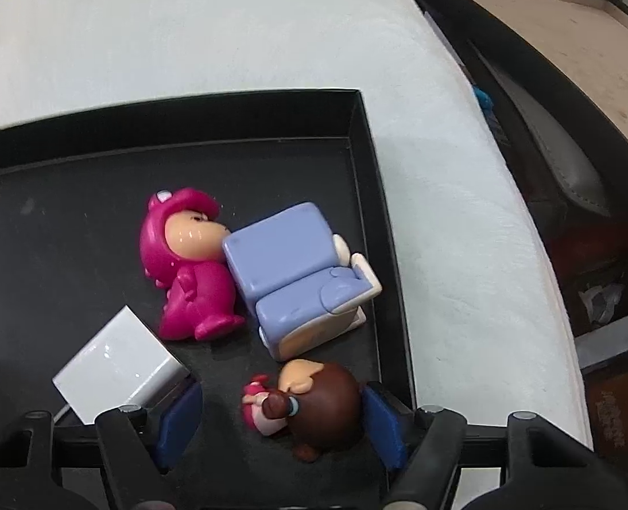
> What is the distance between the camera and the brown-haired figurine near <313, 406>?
I'd estimate 13.3 cm.
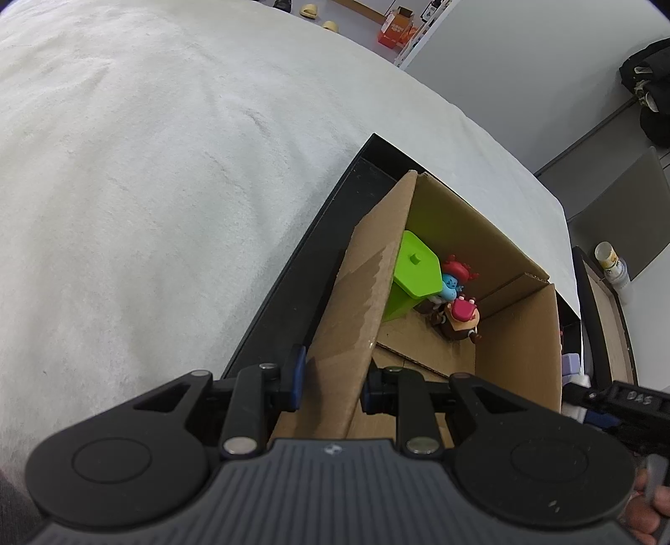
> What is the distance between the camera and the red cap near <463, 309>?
I'd estimate 22.0 cm.
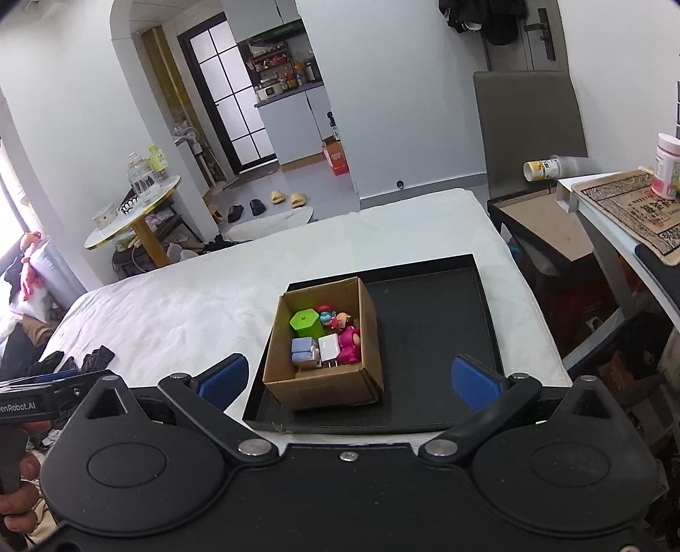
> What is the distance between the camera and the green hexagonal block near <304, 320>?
I'd estimate 55.0 cm.
